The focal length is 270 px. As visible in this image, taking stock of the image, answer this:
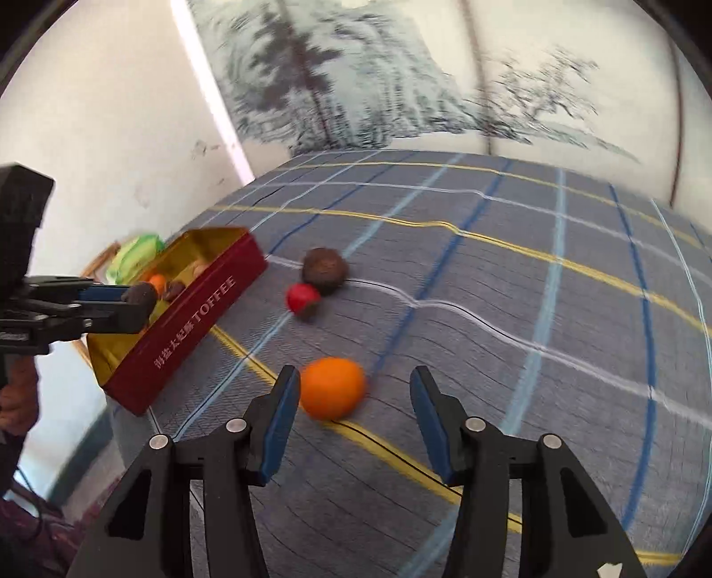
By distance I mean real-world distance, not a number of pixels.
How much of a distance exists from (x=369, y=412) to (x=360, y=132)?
775 mm

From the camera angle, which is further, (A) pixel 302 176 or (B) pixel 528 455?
(A) pixel 302 176

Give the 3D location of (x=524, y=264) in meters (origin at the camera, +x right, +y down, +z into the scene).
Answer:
(0.154, -0.034, 0.212)

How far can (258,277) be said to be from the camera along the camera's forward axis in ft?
0.97

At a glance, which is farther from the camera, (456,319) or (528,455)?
(456,319)

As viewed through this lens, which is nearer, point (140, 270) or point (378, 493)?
point (378, 493)

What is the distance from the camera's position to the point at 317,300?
0.22 m

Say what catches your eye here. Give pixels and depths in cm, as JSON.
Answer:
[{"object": "orange", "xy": [333, 388], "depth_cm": 14.7}]

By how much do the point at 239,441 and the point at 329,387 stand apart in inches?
3.19

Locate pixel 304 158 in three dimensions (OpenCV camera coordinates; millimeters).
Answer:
(-147, -424, 720)

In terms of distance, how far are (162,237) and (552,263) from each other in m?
1.25

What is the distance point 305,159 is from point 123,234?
0.80 m

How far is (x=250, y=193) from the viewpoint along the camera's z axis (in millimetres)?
573

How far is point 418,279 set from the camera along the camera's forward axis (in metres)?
0.23

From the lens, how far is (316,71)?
1.920ft

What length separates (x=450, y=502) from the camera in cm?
10.5

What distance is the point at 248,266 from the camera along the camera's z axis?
283 mm

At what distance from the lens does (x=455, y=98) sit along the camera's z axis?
483 millimetres
